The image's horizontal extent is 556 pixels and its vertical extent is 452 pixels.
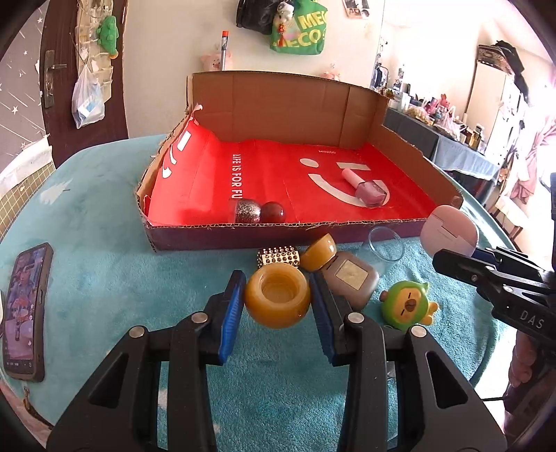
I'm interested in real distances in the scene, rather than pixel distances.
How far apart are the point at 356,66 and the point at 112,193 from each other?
160.8 cm

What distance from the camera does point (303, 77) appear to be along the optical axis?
1.013ft

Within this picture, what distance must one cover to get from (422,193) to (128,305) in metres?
0.39

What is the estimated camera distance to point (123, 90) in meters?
0.96

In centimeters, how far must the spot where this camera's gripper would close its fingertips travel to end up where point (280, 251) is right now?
4.0

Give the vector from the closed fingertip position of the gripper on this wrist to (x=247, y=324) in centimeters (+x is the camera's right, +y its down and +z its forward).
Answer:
(-2.0, 3.9, 1.0)

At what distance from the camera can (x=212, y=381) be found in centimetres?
10.5

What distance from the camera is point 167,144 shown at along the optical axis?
210 millimetres

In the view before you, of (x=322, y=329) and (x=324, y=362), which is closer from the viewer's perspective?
(x=322, y=329)

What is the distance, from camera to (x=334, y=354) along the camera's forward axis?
6.3cm

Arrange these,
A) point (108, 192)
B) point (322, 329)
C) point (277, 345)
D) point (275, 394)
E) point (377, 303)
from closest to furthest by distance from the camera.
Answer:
point (322, 329) < point (275, 394) < point (277, 345) < point (377, 303) < point (108, 192)

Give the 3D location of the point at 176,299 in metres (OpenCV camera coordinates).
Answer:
(-0.078, 0.061, 0.147)

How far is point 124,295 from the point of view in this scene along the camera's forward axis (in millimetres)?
138

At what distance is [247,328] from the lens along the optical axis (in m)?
0.14

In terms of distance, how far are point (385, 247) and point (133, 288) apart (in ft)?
0.83

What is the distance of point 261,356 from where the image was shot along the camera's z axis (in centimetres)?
12.4

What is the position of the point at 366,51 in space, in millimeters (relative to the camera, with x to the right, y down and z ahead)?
(639, -1212, 1063)

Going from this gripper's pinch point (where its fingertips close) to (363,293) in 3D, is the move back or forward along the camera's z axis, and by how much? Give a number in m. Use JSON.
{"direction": "forward", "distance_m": 0.021}

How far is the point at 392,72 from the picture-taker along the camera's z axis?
1.18 meters

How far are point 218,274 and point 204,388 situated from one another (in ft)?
0.42

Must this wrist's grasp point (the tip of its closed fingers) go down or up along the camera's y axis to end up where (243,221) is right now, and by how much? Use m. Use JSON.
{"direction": "up", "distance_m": 0.035}

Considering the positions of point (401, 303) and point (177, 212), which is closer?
point (401, 303)

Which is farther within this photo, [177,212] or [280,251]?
[177,212]

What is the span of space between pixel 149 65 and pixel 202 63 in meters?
0.37

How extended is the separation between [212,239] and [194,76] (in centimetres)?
29.2

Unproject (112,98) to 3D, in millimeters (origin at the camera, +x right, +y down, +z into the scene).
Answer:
(-1004, -758, 857)

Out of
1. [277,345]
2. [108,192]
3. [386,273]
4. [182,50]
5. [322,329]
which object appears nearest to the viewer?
[322,329]
